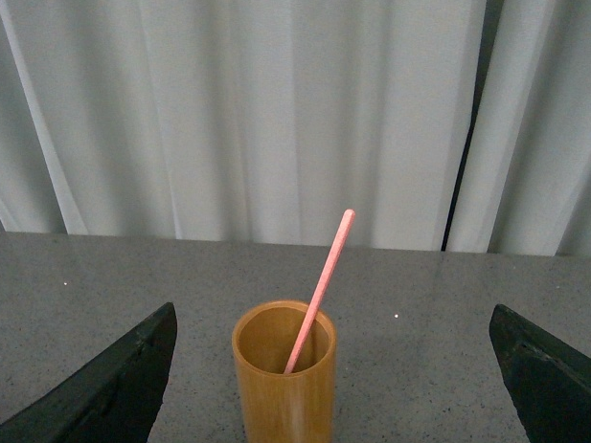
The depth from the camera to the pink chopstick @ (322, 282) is 30.7 cm.
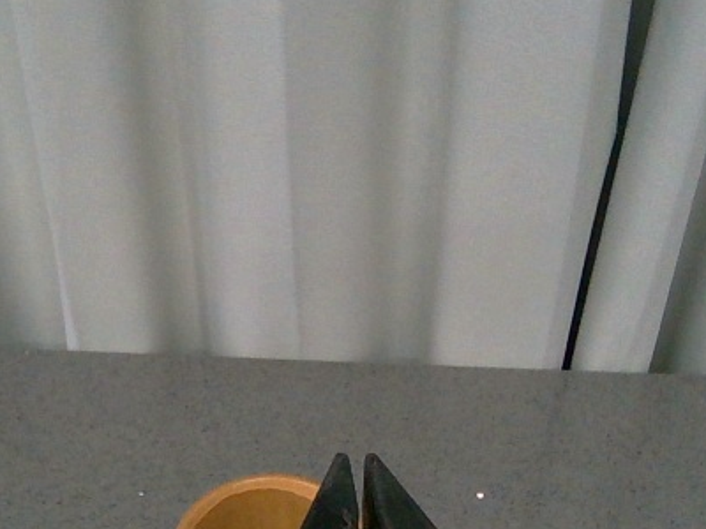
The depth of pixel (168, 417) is 55.2 cm.
